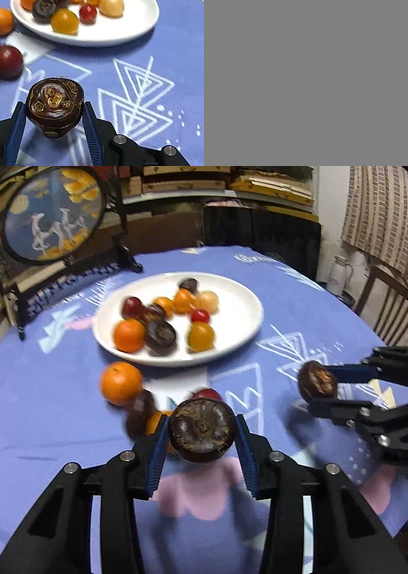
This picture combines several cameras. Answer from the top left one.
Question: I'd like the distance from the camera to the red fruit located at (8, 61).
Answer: That's 16.6 cm.

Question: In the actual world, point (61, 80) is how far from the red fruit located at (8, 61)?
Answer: About 8.9 cm.

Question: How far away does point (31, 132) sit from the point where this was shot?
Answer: It's 15.3 cm away.

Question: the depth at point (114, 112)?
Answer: The camera is 18.0 cm from point (114, 112).

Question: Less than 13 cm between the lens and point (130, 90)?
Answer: no

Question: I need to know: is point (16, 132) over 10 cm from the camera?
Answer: no

